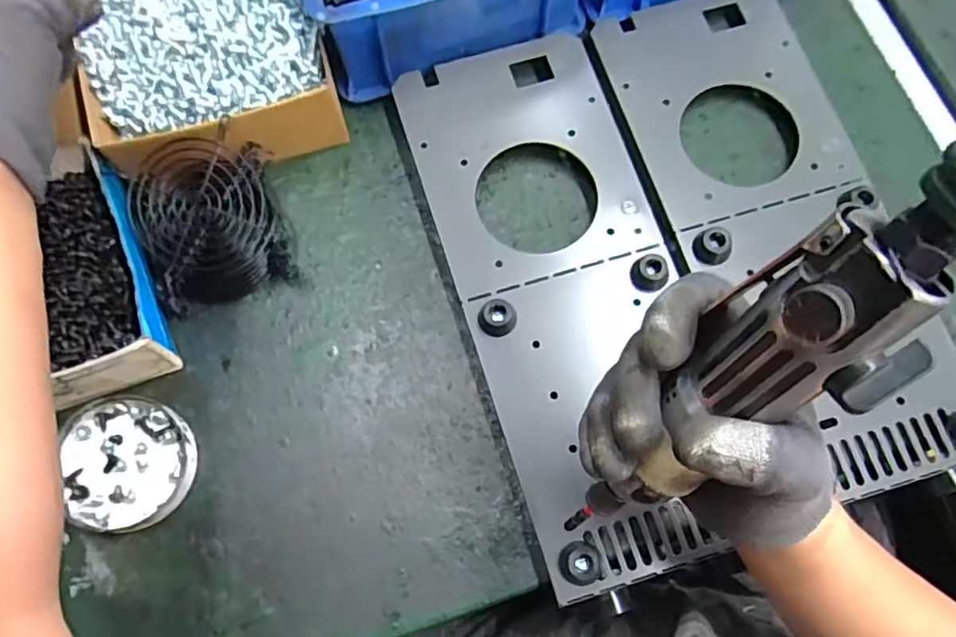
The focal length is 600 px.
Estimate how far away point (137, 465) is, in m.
0.387
